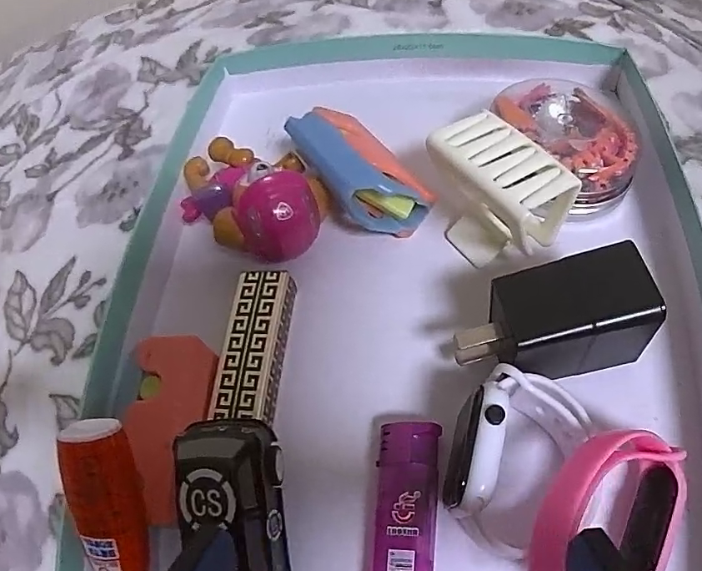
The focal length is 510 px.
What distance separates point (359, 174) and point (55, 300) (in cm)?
17.4

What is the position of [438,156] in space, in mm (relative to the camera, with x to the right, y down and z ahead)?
(31, -48, 183)

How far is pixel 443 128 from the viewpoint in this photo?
18.4 cm

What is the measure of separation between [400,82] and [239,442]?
222mm

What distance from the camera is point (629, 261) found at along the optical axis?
0.484ft

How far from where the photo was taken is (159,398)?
17.4 centimetres

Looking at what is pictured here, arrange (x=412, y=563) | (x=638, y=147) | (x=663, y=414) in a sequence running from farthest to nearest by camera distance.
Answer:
(x=638, y=147) > (x=663, y=414) > (x=412, y=563)

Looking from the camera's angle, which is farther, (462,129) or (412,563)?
(462,129)

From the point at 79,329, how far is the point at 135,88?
202 millimetres

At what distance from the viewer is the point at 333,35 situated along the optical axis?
326 mm

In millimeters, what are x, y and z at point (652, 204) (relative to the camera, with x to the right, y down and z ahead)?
(136, -44, 207)

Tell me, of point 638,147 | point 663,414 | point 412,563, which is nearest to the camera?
point 412,563

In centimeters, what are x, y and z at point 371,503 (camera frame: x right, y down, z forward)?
(0.6, 7.3, 16.1)

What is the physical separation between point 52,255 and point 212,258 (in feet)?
0.374

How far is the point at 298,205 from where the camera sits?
19.4cm

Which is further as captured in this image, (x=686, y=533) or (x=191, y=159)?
(x=191, y=159)

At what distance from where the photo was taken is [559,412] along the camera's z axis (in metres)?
0.146

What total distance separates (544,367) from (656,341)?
0.194 feet

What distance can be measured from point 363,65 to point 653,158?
16.4cm

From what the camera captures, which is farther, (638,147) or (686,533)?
(638,147)

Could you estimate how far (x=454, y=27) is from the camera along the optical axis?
0.314 metres

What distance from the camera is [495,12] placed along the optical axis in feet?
1.053

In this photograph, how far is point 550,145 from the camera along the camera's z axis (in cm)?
20.0
